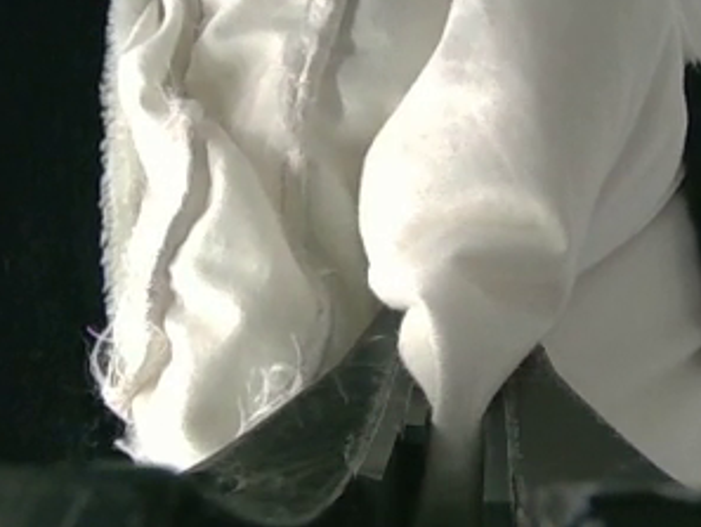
Prompt: Work out how far the surface at (x=407, y=171) is from the camera's viewpoint. Use cm.
Response: roughly 13.3 centimeters

Prompt: Work out how far the surface at (x=220, y=263) is from the camera's viewpoint. Use cm.
Response: roughly 15.3 centimeters

Prompt: Work out how far the surface at (x=390, y=237) is from the camera's viewpoint. Use cm.
Response: roughly 12.9 centimeters

